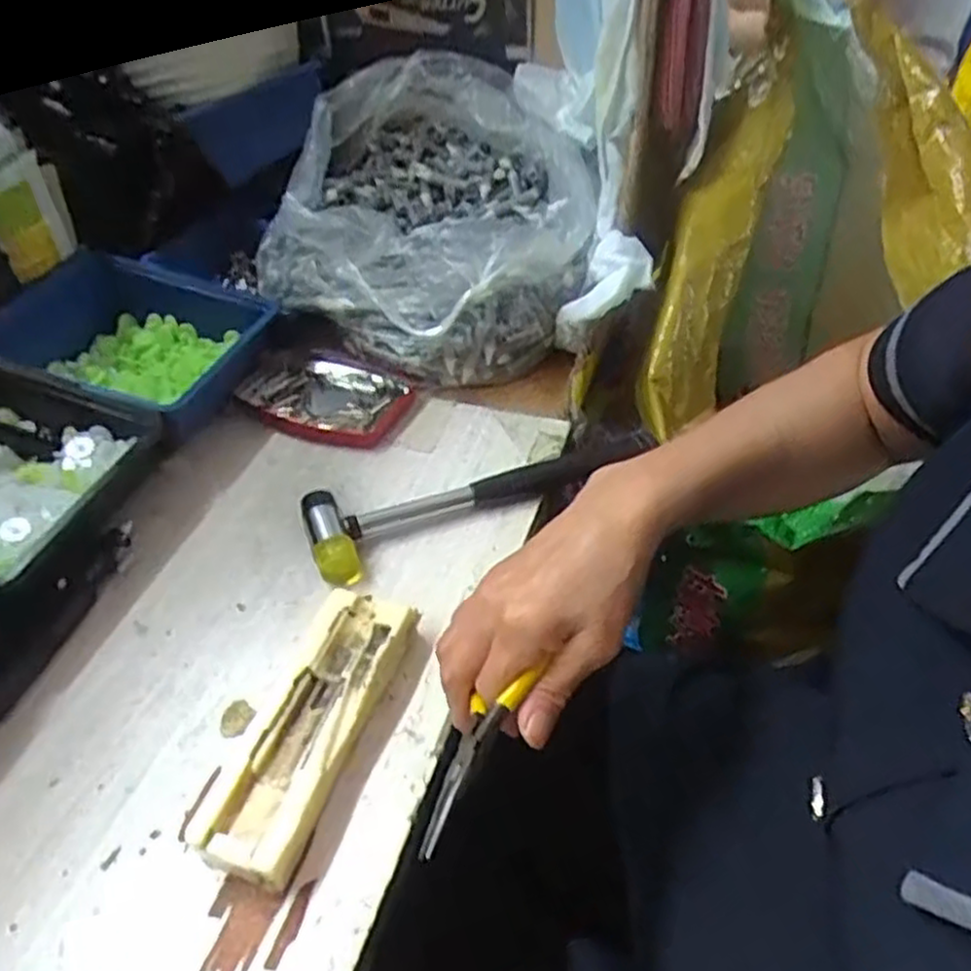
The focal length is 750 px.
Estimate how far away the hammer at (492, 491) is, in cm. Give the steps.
Edges: (300, 509), (651, 444)
Physical size across the view ~ 22.6 cm
Size in pixels = sqrt((651 - 300)**2 + (509 - 444)**2) = 357 px
Distance from the camera = focal length * physical size / size in pixels = 750 * 22.6 / 357 = 47.5 cm
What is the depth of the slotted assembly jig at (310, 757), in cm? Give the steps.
Edges: (369, 595), (229, 873)
Physical size across the view ~ 14.7 cm
Size in pixels = sqrt((369 - 229)**2 + (873 - 595)**2) = 311 px
Distance from the camera = focal length * physical size / size in pixels = 750 * 14.7 / 311 = 35.5 cm
